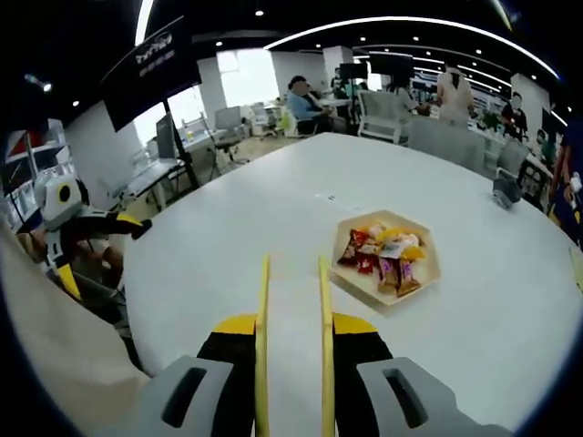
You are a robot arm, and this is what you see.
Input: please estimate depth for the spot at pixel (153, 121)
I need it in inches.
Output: Roughly 112 inches.
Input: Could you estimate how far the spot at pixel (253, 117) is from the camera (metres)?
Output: Roughly 4.08 metres.
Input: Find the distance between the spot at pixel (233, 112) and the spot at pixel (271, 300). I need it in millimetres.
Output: Roughly 2960 millimetres.
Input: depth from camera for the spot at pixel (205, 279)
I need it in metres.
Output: Roughly 0.35 metres.
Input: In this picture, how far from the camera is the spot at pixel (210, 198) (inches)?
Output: Roughly 24 inches.
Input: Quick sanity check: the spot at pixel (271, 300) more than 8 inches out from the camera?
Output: Yes.
